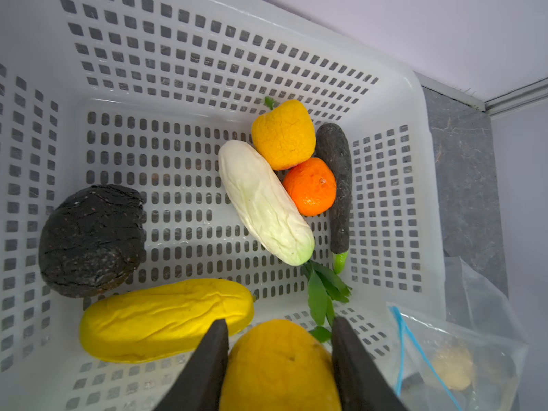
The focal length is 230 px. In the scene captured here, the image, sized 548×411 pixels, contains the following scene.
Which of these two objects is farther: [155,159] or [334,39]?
[155,159]

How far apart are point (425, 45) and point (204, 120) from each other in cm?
39.0

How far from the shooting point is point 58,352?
17.2 cm

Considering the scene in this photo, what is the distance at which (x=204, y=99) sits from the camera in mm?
215

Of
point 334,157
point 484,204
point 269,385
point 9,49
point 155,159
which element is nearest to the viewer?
point 269,385

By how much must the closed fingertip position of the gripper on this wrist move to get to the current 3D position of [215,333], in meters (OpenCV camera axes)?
(-0.021, -0.007, -0.011)

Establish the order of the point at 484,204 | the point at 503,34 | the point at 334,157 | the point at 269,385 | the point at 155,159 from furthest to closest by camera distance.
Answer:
the point at 484,204
the point at 503,34
the point at 334,157
the point at 155,159
the point at 269,385

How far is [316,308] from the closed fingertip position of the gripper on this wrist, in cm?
12.1

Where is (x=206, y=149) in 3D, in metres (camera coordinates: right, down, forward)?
(-0.068, -0.053, 0.231)

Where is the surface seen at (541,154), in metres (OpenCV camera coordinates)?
(0.577, -0.102, 0.493)

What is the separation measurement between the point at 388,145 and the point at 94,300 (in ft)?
0.978

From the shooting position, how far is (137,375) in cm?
16.7

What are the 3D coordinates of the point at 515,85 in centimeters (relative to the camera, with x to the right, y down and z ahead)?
(52.9, -24.6, 49.8)

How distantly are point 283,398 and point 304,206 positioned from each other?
0.560 feet

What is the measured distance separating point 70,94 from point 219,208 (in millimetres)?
146

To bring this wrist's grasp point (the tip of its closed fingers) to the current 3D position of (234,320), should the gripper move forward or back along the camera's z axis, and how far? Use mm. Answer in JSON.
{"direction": "forward", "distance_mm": 90}

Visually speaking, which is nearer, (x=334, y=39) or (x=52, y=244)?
(x=52, y=244)

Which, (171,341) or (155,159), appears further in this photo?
(155,159)

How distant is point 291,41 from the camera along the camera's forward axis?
0.173 metres

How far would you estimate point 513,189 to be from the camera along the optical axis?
523 mm

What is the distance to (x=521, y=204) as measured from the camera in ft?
1.680

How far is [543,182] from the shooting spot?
48.8 centimetres

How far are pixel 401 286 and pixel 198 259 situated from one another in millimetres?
199

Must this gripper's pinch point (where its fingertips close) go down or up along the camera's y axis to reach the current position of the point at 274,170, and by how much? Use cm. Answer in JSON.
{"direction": "up", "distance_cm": 8.2}

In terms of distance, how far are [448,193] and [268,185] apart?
387 millimetres

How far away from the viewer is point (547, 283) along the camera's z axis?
48.2 cm

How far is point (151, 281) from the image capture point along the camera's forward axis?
0.668ft
